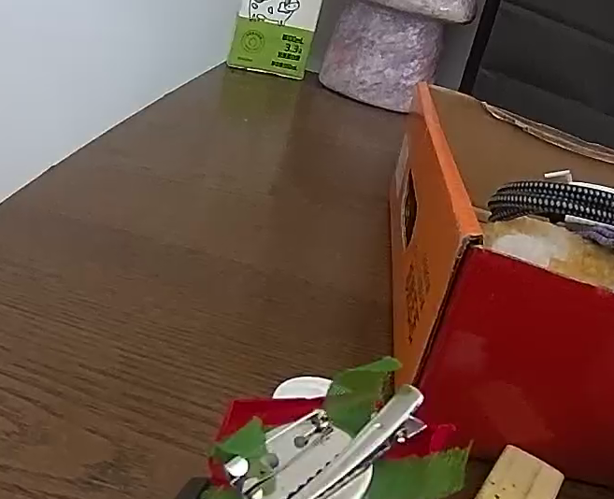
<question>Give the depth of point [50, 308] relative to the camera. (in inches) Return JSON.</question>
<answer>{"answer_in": 9.3}</answer>
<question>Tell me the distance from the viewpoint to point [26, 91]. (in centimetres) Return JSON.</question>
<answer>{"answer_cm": 79.3}</answer>
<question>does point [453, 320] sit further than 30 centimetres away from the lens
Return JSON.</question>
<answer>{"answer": false}</answer>
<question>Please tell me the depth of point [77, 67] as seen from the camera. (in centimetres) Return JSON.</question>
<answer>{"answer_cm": 77.2}</answer>
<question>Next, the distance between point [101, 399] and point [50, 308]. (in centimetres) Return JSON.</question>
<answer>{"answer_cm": 5.1}</answer>
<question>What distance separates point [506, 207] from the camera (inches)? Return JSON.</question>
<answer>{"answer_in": 10.6}</answer>
